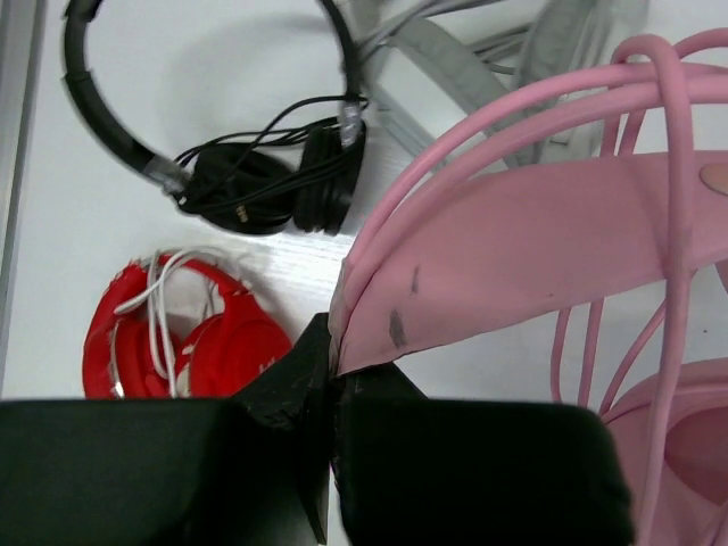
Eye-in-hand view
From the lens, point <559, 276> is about 93 millimetres away.
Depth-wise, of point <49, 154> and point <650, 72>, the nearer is point <650, 72>.
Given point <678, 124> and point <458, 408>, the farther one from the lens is point <678, 124>.
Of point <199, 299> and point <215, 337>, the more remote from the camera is point <199, 299>.
